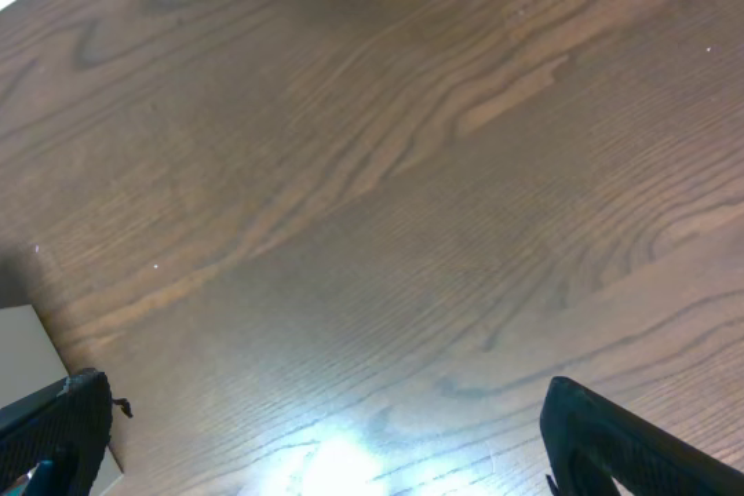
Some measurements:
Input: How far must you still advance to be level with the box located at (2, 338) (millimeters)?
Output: 241 millimeters
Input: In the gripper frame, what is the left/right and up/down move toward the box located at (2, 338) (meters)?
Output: 0.278 meters to the left, 0.160 meters down
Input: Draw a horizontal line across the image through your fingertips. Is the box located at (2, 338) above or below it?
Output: above
